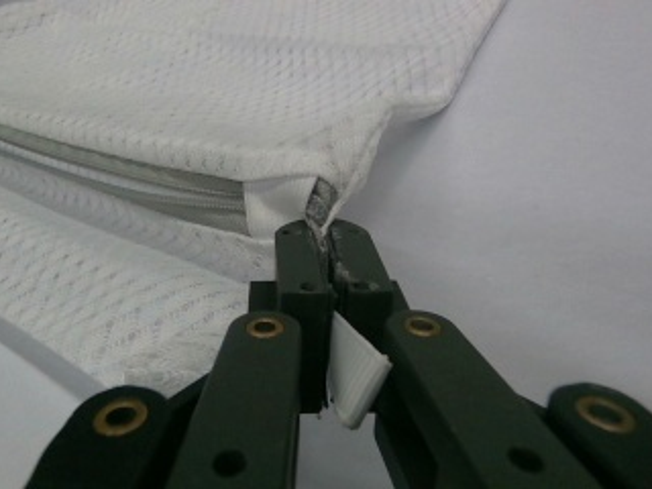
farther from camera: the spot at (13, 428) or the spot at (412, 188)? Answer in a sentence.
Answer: When the spot at (13, 428) and the spot at (412, 188) are compared by camera distance, the farther is the spot at (412, 188).
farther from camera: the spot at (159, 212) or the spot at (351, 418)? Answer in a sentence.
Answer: When the spot at (159, 212) and the spot at (351, 418) are compared by camera distance, the farther is the spot at (159, 212).
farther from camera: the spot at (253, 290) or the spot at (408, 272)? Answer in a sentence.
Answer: When the spot at (253, 290) and the spot at (408, 272) are compared by camera distance, the farther is the spot at (408, 272).
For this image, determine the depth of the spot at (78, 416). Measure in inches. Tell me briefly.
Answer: The spot at (78, 416) is at a depth of 2.1in.
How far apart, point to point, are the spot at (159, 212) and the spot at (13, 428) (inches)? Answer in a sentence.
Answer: Measured in 3D, the distance from the spot at (159, 212) to the spot at (13, 428) is 3.1in.
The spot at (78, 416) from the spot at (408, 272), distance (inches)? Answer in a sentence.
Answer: In the real scene, the spot at (78, 416) and the spot at (408, 272) are separated by 3.9in, point to point.
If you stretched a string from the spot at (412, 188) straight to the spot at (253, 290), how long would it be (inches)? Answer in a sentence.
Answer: The spot at (412, 188) and the spot at (253, 290) sit about 3.2in from each other.
